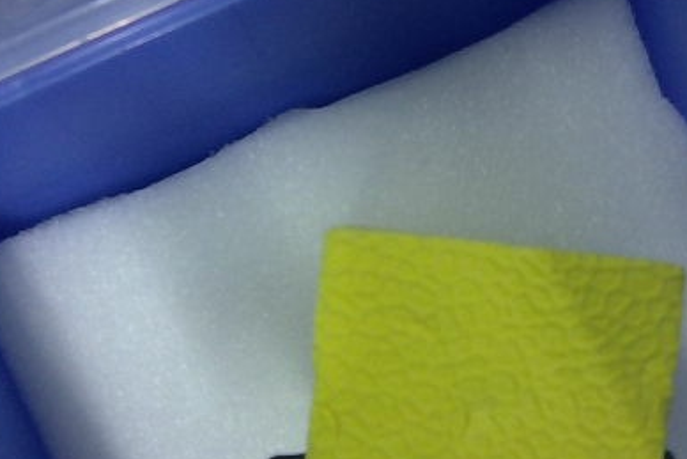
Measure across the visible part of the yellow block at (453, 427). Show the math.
True span ≈ 5.8 cm
Edge pixels: (310, 415), (665, 447)
Apparent span = sqrt((665 - 310)^2 + (447 - 415)^2) = 356 px
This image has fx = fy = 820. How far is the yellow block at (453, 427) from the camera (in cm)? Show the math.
Depth = focal length * true span / apparent span = 820 * 5.8 / 356 = 13.4 cm
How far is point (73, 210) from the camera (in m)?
0.21
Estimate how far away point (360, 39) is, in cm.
18.9
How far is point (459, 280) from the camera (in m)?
0.13
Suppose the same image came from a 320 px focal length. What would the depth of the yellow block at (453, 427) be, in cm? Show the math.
Depth = focal length * true span / apparent span = 320 * 5.8 / 356 = 5.2 cm
